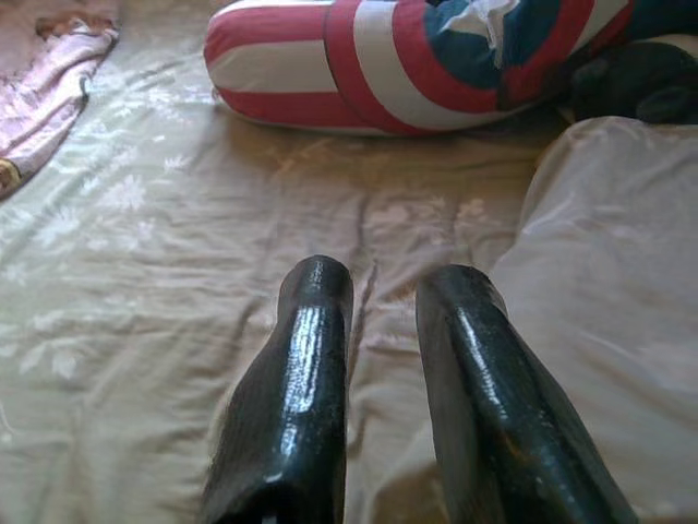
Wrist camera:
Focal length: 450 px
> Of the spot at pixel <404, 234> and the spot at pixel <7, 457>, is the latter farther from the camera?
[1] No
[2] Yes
[1]
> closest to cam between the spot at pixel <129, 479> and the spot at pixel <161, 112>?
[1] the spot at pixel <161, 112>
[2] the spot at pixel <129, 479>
[2]
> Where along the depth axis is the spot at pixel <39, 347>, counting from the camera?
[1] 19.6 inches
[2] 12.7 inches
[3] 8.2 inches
[1]
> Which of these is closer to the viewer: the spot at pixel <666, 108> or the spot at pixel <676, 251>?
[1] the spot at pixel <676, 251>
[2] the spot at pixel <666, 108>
[1]
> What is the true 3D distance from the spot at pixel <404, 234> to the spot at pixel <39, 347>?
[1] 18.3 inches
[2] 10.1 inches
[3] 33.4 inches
[1]
